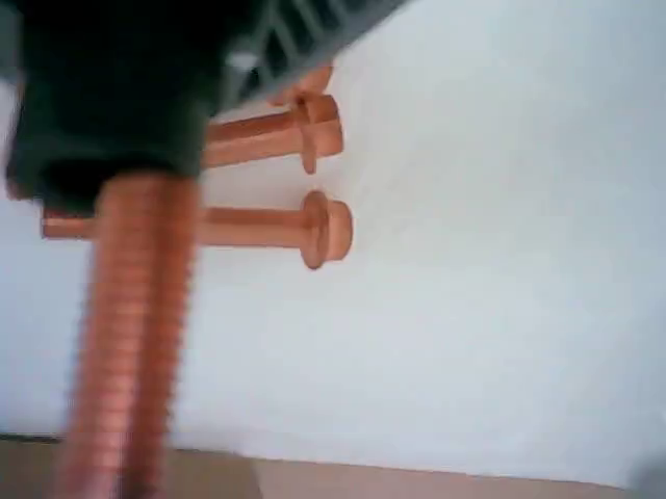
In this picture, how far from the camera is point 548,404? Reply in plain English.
Point 548,404 sits about 0.181m away.
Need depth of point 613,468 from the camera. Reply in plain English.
I'd estimate 0.175m.
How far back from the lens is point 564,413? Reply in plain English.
Roughly 0.181m.
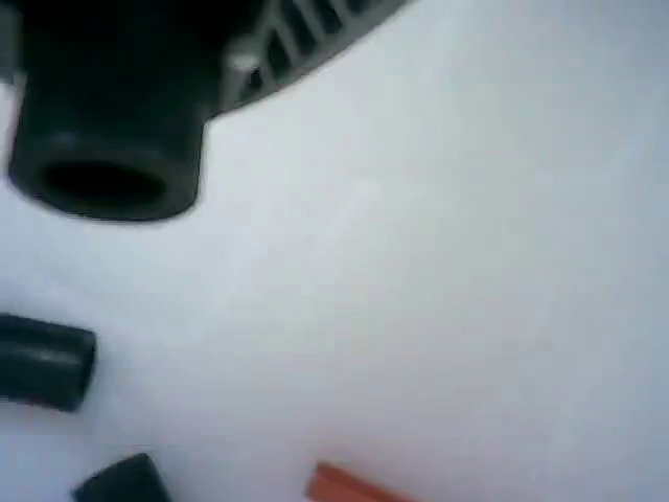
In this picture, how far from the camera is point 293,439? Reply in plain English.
Point 293,439 sits about 0.245m away.
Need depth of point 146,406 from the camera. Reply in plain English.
I'd estimate 0.238m.
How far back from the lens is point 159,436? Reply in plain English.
Roughly 0.237m.
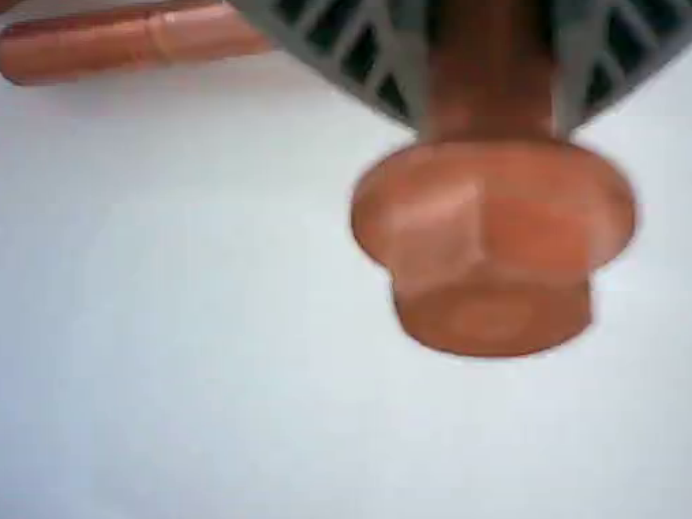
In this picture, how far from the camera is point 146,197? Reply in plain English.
Point 146,197 sits about 0.170m away.
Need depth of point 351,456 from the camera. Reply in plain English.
I'd estimate 0.192m.
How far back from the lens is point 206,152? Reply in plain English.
Roughly 0.172m.
